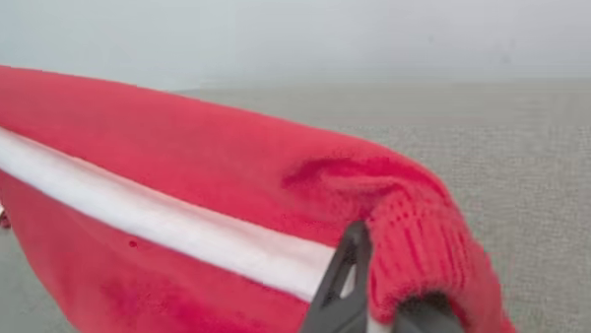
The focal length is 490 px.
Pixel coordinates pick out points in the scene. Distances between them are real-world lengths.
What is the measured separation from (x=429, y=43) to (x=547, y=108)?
297 mm

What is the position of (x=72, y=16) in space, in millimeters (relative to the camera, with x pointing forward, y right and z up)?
(912, -382, 260)

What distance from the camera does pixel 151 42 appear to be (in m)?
0.87

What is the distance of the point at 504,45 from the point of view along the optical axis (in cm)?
53.5

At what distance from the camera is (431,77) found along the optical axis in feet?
2.06

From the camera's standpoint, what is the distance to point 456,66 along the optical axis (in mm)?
592

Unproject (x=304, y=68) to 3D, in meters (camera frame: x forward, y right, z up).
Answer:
(0.732, 0.014, 0.145)

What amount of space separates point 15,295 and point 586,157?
427 mm

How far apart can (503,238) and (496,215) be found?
17 millimetres

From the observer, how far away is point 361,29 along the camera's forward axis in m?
0.62

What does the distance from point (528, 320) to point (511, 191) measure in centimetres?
8.4

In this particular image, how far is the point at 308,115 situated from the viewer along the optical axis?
42.7 cm

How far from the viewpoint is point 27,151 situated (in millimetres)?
194

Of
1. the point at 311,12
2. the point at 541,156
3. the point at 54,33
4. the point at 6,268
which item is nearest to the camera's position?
the point at 541,156

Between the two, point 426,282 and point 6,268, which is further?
point 6,268

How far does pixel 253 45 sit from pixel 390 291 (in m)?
0.70

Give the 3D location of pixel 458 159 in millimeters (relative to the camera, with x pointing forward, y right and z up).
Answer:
(311, 108, 5)

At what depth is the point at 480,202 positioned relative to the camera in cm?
27.6

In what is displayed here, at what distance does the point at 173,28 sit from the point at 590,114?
26.17 inches

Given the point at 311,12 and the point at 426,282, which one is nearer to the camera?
the point at 426,282

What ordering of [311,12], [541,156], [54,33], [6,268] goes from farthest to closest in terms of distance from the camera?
[54,33]
[311,12]
[6,268]
[541,156]

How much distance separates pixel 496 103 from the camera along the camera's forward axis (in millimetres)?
339
